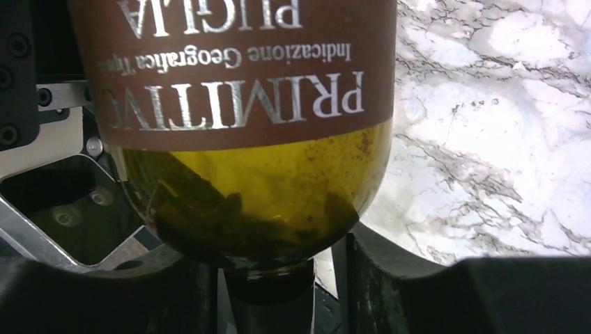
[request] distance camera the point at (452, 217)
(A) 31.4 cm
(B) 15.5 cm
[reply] (A) 31.4 cm
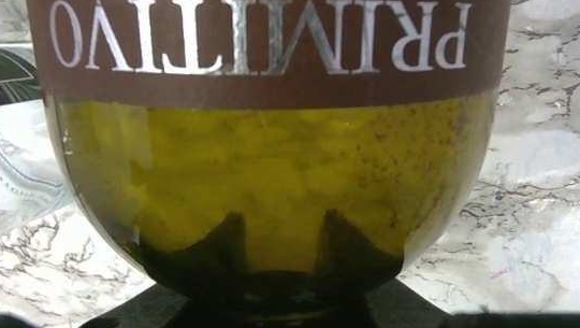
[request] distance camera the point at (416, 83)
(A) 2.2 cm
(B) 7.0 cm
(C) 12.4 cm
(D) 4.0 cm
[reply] (B) 7.0 cm
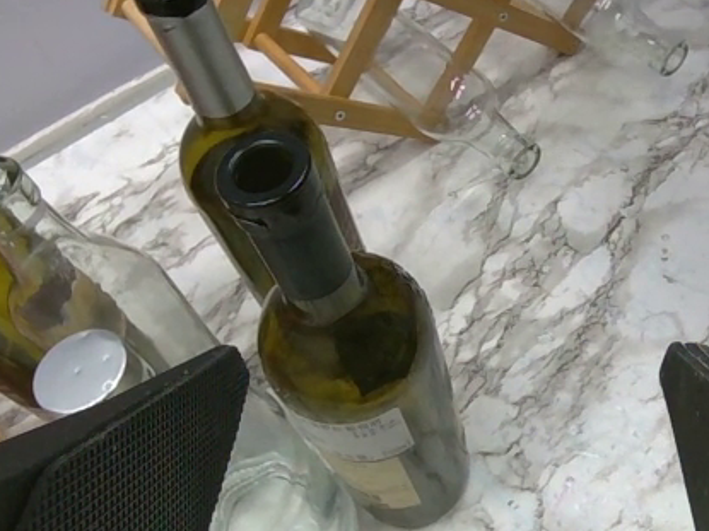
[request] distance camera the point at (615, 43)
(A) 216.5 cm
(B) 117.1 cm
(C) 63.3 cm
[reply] (C) 63.3 cm
